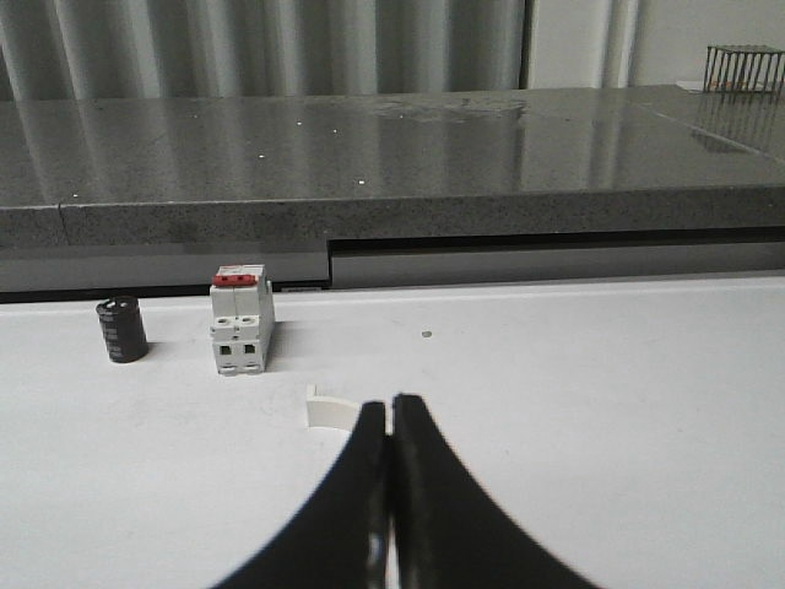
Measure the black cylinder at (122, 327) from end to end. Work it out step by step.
Real span ≈ 5.4 cm
Edges: (114, 297), (132, 361)
Span in pixels = √((132 − 114)² + (361 − 297)²) = 66 px
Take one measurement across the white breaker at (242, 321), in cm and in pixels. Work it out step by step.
Real span ≈ 8.3 cm
Edges: (241, 265), (244, 372)
Span in pixels = √((244 − 241)² + (372 − 265)²) = 107 px
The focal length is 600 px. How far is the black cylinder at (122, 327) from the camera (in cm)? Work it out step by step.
Distance from the camera = focal length × real span ÷ span in pixels = 600 × 5.4 ÷ 66 = 49.1 cm
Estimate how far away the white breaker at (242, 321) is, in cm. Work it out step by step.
Distance from the camera = focal length × real span ÷ span in pixels = 600 × 8.3 ÷ 107 = 46.5 cm
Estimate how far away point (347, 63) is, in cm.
105.8
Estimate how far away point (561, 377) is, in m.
0.457
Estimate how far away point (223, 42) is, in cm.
101.9
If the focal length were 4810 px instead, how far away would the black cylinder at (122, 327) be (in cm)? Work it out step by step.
Distance from the camera = focal length × real span ÷ span in pixels = 4810 × 5.4 ÷ 66 = 393.5 cm
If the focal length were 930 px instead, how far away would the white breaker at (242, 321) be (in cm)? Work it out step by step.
Distance from the camera = focal length × real span ÷ span in pixels = 930 × 8.3 ÷ 107 = 72.1 cm
